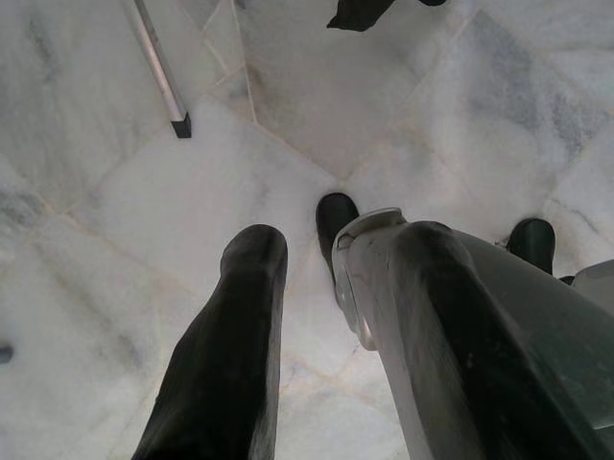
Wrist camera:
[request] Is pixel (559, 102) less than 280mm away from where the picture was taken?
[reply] no
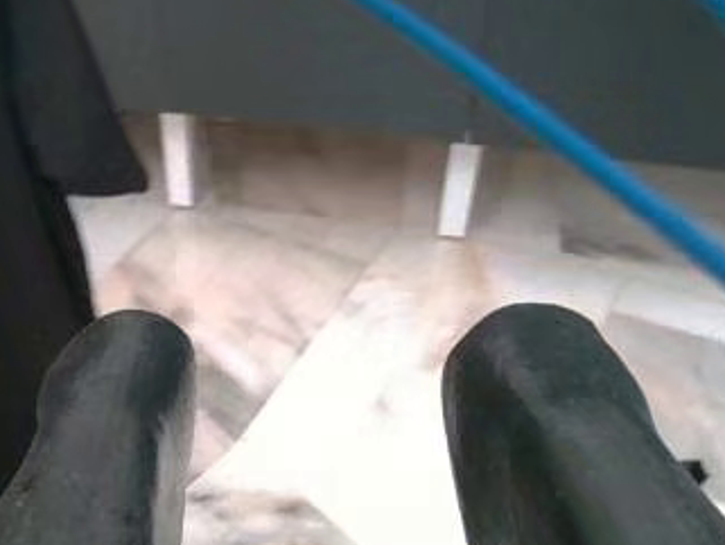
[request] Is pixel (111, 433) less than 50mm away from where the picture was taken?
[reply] no
